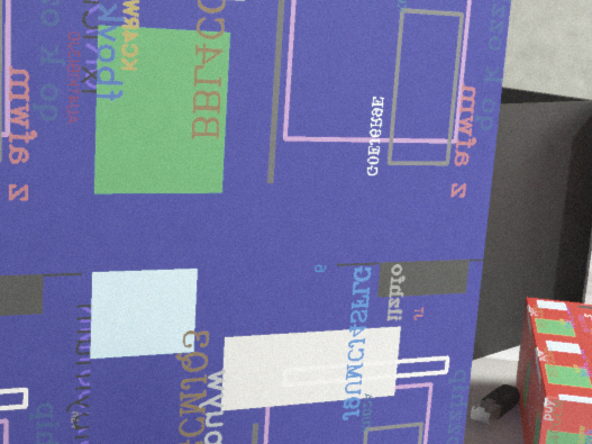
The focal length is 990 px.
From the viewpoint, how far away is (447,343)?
41.0cm

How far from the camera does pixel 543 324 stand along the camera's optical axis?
0.566m

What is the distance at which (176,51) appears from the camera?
34.4 centimetres

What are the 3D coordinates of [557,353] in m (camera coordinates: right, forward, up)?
(0.138, 0.520, -0.069)

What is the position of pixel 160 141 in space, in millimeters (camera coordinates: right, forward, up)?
(-48, 350, 28)

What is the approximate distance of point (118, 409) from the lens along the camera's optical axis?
36.8cm

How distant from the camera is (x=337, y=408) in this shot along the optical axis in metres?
0.400

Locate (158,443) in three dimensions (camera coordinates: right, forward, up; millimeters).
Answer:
(-51, 377, -83)

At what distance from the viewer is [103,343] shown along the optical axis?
0.360m

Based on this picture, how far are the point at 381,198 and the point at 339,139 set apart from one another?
0.097ft

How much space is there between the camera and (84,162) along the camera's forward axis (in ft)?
1.124

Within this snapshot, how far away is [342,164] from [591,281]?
0.361 metres

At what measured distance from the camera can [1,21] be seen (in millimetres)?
323

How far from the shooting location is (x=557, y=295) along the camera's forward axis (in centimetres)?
71.5

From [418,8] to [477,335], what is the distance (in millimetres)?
336
